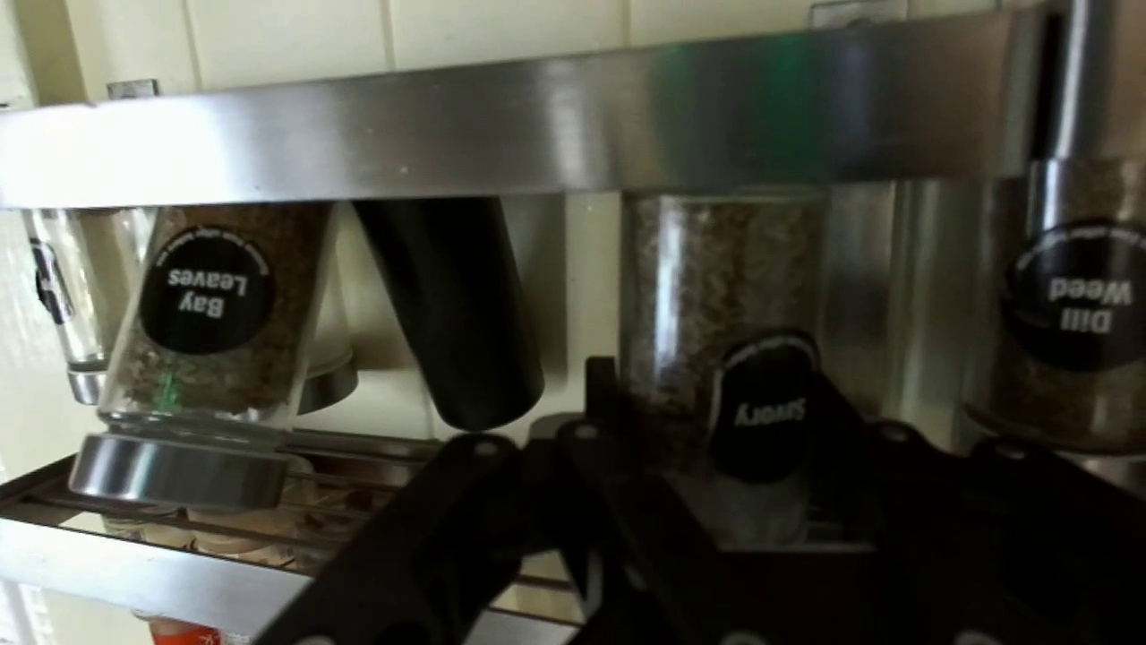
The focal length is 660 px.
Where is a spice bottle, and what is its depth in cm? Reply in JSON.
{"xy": [707, 260], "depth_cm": 12.8}
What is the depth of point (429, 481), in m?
0.108
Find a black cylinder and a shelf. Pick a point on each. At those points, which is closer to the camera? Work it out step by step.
Black cylinder: at (452, 313), depth ≈ 18.8 cm
Shelf: at (430, 138), depth ≈ 13.0 cm
Depths: 13.0 < 18.8
Answer: shelf
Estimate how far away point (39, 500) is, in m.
0.236
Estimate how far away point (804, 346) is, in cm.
13.7
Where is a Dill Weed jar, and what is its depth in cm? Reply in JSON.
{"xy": [1079, 296], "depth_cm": 13.2}
